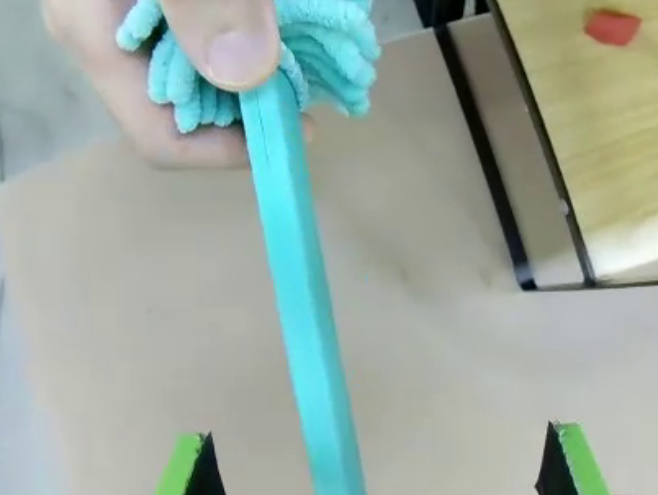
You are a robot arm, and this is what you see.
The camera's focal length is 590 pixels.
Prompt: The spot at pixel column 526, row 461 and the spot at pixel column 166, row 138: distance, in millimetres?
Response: 354

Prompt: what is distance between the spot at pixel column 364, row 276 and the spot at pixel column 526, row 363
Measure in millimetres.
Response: 130

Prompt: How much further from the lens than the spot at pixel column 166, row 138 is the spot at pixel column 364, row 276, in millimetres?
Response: 269

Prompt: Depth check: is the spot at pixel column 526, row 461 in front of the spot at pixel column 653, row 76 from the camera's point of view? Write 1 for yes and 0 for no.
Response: 0

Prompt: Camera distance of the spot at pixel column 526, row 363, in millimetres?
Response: 397

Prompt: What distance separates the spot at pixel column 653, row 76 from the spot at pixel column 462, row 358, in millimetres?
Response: 233

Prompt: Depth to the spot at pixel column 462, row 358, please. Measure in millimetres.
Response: 403

